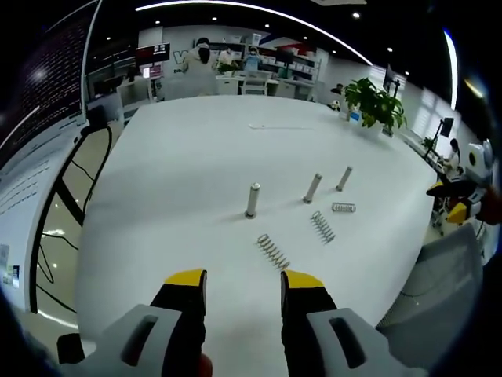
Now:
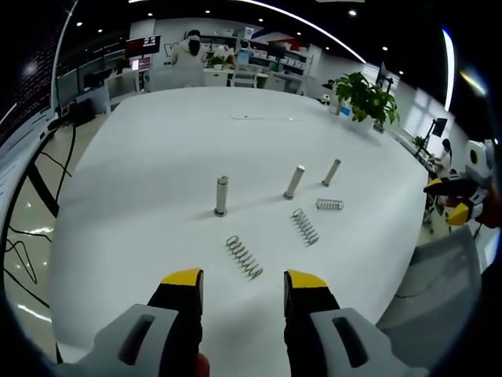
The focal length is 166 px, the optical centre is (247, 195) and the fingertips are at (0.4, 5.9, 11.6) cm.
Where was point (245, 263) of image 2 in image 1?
[275, 257]
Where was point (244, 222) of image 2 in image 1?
[271, 223]
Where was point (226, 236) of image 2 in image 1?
[256, 235]
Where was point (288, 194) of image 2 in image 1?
[307, 198]
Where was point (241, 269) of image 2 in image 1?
[272, 262]
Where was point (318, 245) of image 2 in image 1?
[334, 243]
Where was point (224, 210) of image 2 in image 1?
[254, 213]
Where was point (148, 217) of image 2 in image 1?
[181, 220]
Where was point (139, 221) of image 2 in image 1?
[171, 224]
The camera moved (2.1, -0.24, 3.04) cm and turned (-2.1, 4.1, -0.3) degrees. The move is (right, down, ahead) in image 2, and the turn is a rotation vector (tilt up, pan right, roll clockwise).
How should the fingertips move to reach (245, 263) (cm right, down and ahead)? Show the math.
Same point in image 1: (275, 257)
Lens distortion: too large to triangulate
Estimated depth ≈ 17.5 cm
Right of the camera ≈ -0.2 cm
Down from the camera ≈ 7.6 cm
From the fingertips = (right, down, depth) - fingertips = (-0.2, 7.6, 17.5) - (0.4, 5.9, 11.6) = (-0.6, 1.7, 5.9) cm
Between the fingers? no
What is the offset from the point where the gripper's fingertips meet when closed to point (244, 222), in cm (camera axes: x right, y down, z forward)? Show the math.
Same point in image 1: (271, 223)
Lens distortion: small
With the camera's turn undone = (271, 223) rotated by (2.1, -4.1, 0.3) degrees = (259, 217)
Disparity in x = 259 - 244 = 15 px
Pixels from centre = 259 - 247 = 12 px
Depth = (focal length × move right - pixels from centre × move ahead) / disparity = (166 × 2.1 - 12 × 3.04) / 15 = (348.6 - 36.48) / 15 = 312.12 / 15 = 20.8 cm
Right of the camera = (x - centre x) × depth / focal length = (244 - 247) × 20.8 / 166 = -0.4 cm
Down from the camera = (y - centre y) × depth / focal length = (222 - 195) × 20.8 / 166 = 3.4 cm
From the fingertips = (right, down, depth) - fingertips = (-0.4, 3.4, 20.8) - (0.4, 5.9, 11.6) = (-0.8, -2.5, 9.2) cm
Between the fingers? no
